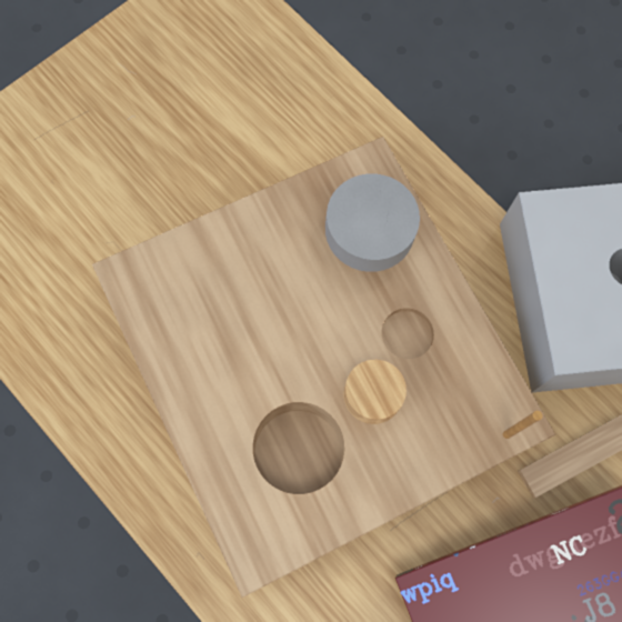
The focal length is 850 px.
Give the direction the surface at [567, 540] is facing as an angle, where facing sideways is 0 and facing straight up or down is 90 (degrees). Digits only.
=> 80
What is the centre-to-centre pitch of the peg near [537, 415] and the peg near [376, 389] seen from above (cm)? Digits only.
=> 6.8
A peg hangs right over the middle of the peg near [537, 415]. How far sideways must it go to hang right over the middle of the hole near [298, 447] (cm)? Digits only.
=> 10.2
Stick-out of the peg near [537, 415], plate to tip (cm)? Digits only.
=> 5.3
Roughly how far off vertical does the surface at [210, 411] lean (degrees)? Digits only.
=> 90
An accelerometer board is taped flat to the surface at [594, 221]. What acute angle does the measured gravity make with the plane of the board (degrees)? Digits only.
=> 90
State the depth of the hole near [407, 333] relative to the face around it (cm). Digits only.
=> 0.6
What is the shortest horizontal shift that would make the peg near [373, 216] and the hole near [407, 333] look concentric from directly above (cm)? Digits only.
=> 5.9
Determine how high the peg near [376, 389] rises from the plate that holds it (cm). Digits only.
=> 1.4
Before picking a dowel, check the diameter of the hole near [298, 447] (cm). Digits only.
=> 4.5
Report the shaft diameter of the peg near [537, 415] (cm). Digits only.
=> 0.4
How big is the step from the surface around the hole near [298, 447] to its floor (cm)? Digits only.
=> 2.4
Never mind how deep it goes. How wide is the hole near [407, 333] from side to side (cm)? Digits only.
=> 2.7
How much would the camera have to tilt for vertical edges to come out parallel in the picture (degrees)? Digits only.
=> 73
